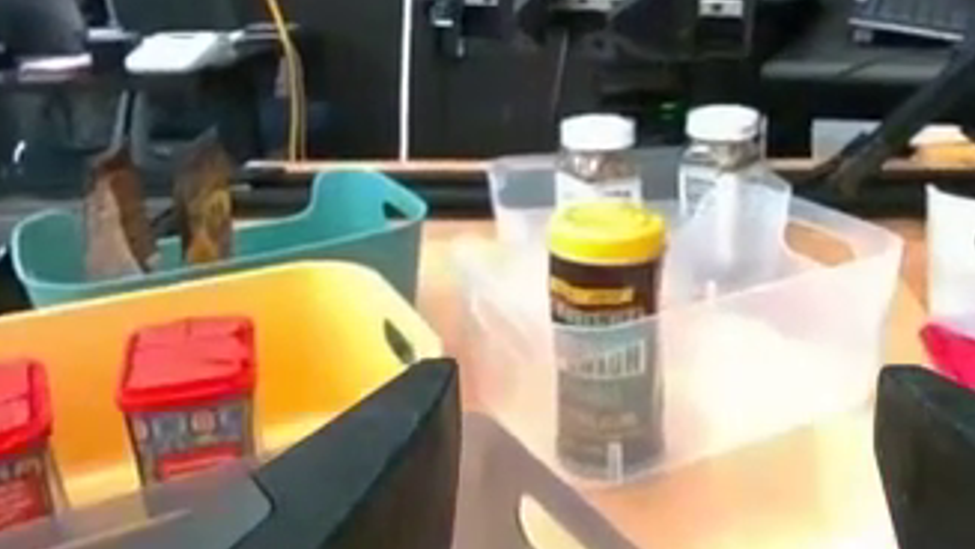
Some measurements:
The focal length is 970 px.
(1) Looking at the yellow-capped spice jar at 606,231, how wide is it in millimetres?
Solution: 41 mm
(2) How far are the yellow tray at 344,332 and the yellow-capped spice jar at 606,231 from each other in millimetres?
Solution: 145 mm
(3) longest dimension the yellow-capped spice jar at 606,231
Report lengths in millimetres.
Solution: 119 mm
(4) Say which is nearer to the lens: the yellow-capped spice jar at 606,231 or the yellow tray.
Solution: the yellow-capped spice jar
